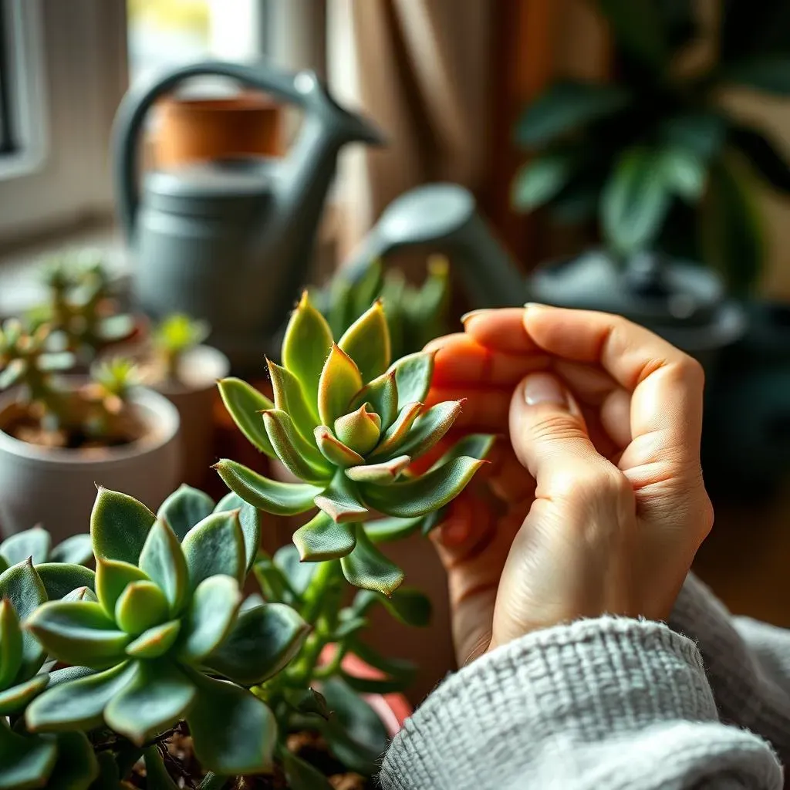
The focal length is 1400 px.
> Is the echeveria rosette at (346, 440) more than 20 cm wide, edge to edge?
no
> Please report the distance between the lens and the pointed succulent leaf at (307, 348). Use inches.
24.1 in
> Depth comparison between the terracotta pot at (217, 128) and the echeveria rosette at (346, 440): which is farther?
the terracotta pot
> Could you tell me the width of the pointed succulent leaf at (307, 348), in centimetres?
2.1 cm
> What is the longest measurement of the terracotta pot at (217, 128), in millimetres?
105 mm
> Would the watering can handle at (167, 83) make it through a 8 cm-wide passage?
no
